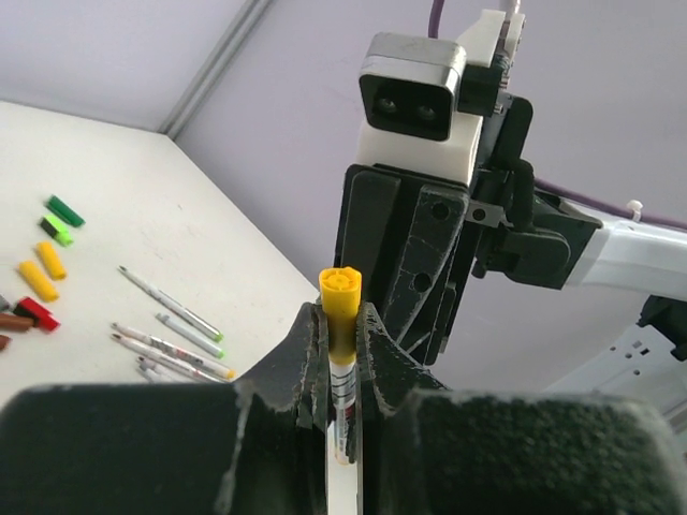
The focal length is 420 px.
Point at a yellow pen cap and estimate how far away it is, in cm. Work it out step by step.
Position in the image: (29, 270)
Edge pixels: (23, 262), (53, 300)
Span in the image = √((53 - 23)² + (300 - 262)²) = 48 px
True span ≈ 4.4 cm
Depth = focal length × true span / span in the image = 420 × 4.4 / 48 = 38.5 cm
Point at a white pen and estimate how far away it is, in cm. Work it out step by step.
Position in the image: (213, 333)
Edge pixels: (119, 266), (221, 339)
Span in the image = √((221 - 119)² + (339 - 266)²) = 125 px
True span ≈ 13.6 cm
Depth = focal length × true span / span in the image = 420 × 13.6 / 125 = 45.7 cm
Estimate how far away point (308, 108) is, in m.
0.783
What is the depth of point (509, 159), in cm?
25.3
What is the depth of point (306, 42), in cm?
76.6
